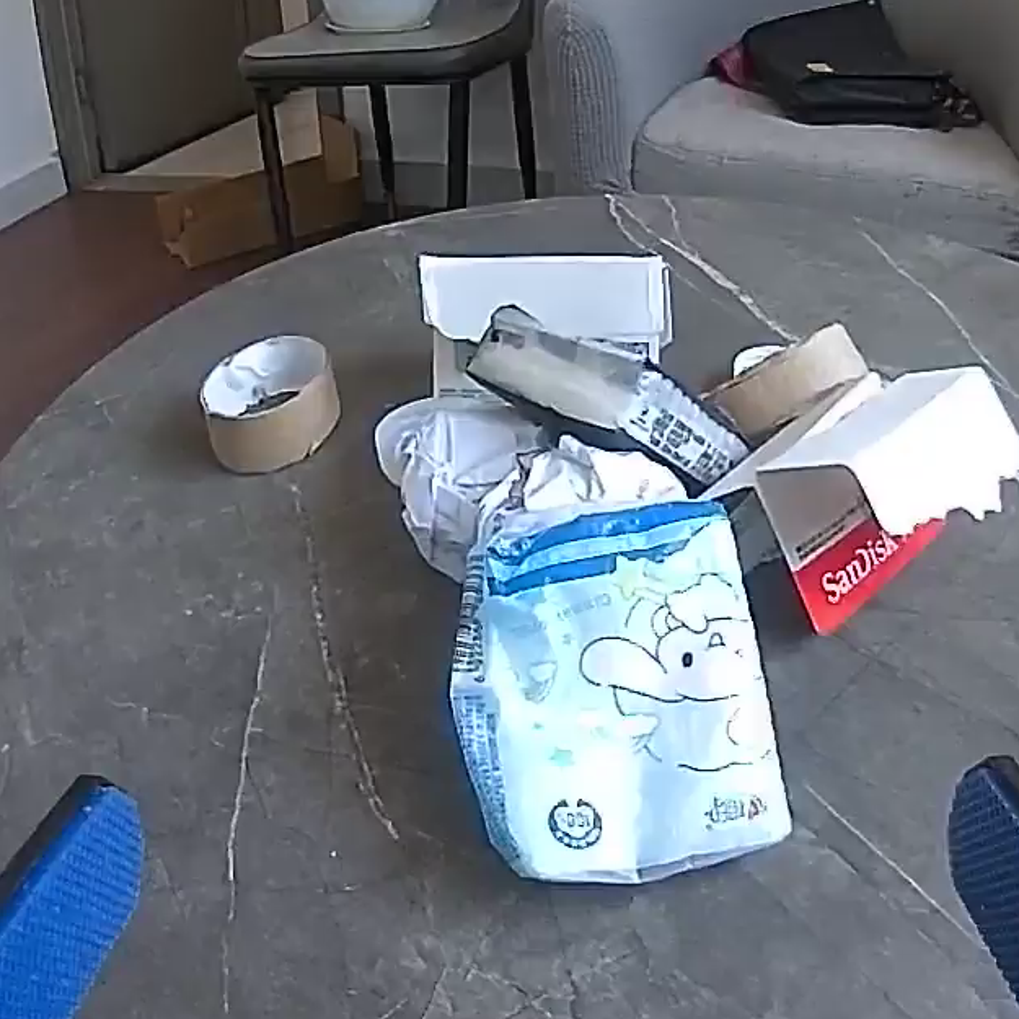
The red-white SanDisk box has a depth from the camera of 21 centimetres.
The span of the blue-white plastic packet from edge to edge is 6 centimetres.
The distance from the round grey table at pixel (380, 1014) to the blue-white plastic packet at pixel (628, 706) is 8 centimetres.
